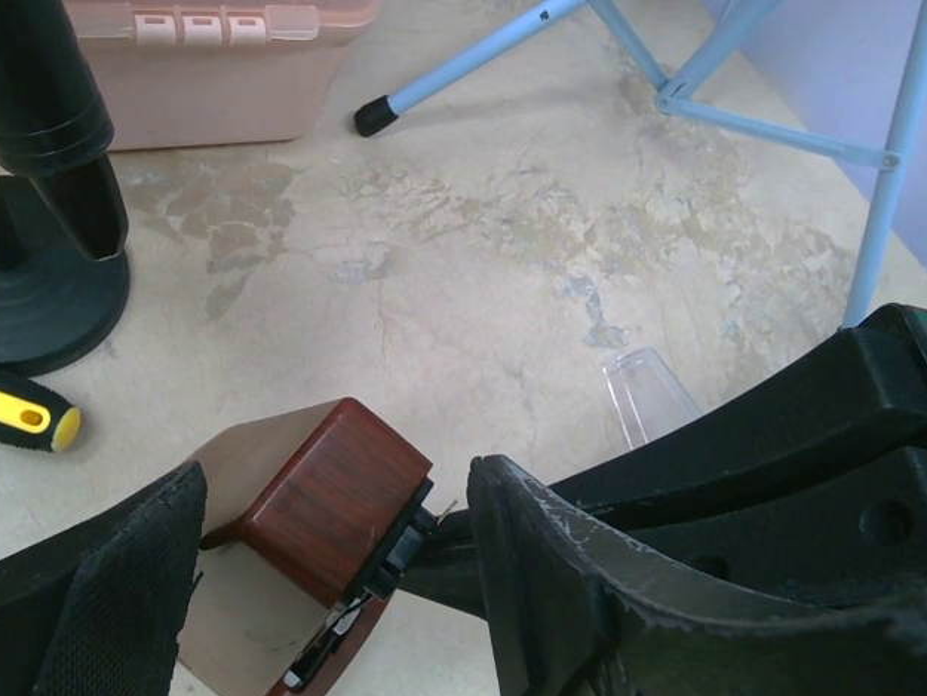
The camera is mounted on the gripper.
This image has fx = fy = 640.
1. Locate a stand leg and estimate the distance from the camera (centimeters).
x=485, y=52, 37.9 cm
